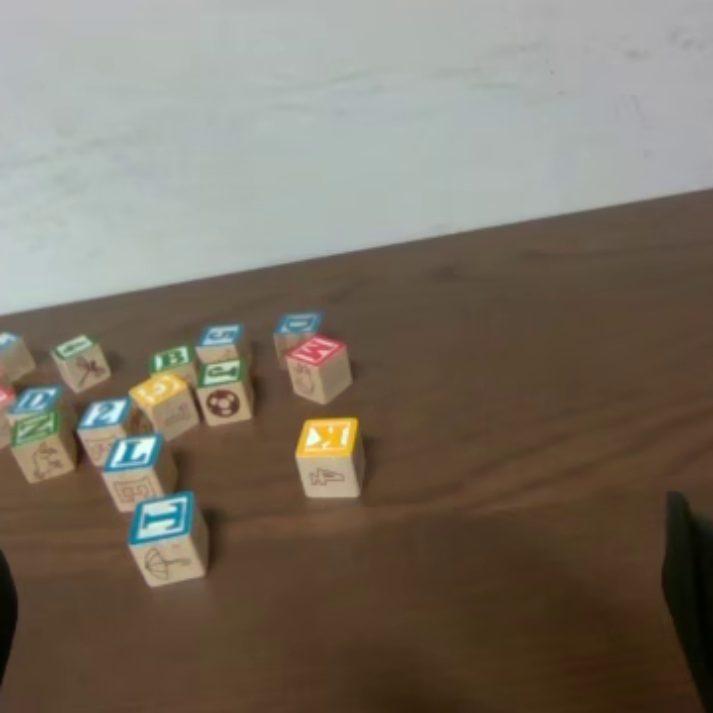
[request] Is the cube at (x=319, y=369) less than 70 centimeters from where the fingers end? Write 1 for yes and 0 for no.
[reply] 1
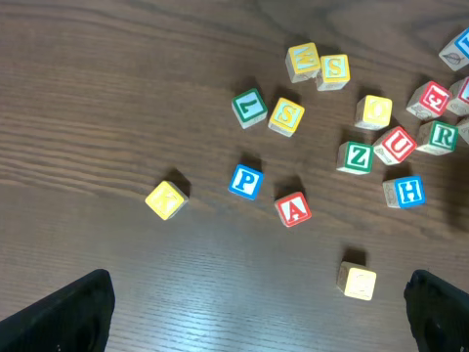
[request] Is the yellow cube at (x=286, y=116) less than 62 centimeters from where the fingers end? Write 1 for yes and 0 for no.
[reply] 1
